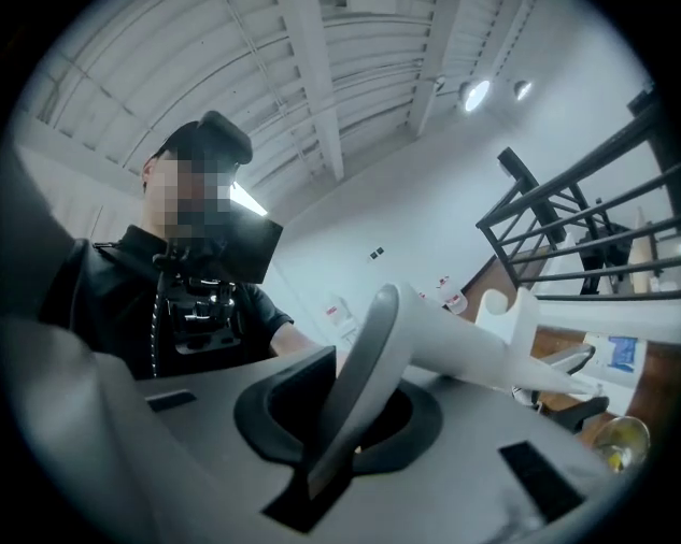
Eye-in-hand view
The camera sees the point at <419, 246> at a depth of 2.34 m.
The actual distance between the point at <391, 241> and the point at <422, 141> is close to 2.18 m.
Measured from the camera, the point at <422, 141> is 2.38 m away.
The point at <309, 211> lies at roughly 2.49 m from the camera.
The camera depth at the point at <455, 166> is 2.30 m.
